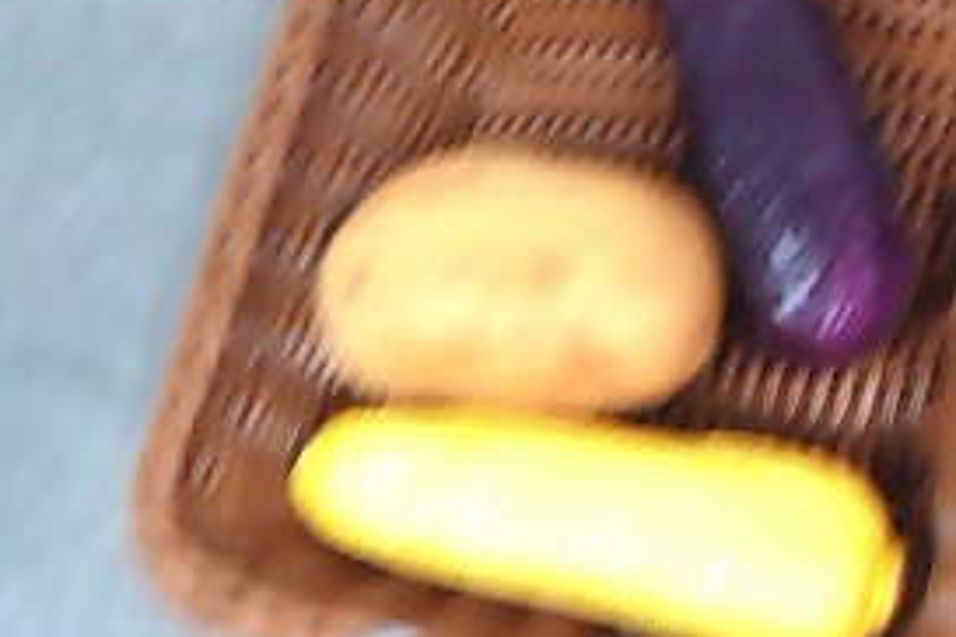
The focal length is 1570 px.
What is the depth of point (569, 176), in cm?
33.7
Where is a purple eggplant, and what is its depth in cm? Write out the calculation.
Pixel: (789, 166)
Endpoints: (683, 87), (827, 33)
Size in pixels = sqrt((827 - 683)**2 + (87 - 33)**2) = 154 px
Actual size ~ 3.2 cm
Depth = focal length * actual size / size in pixels = 1570 * 3.2 / 154 = 32.6 cm
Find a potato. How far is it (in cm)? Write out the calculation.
Pixel: (509, 274)
Endpoints: (322, 260), (723, 294)
Size in pixels = sqrt((723 - 322)**2 + (294 - 260)**2) = 402 px
Actual size ~ 8.9 cm
Depth = focal length * actual size / size in pixels = 1570 * 8.9 / 402 = 34.8 cm
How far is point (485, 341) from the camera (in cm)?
33.6
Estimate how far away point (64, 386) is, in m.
0.448
